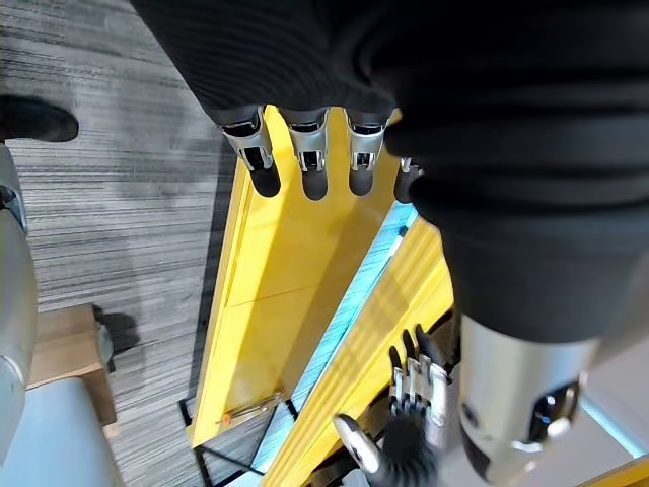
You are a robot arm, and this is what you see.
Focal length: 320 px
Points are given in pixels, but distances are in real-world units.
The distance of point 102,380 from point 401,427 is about 86 cm.
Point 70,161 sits 66 cm from the camera.
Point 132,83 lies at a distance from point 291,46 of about 75 cm.
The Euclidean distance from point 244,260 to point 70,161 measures 41 cm.
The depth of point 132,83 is 64 cm.
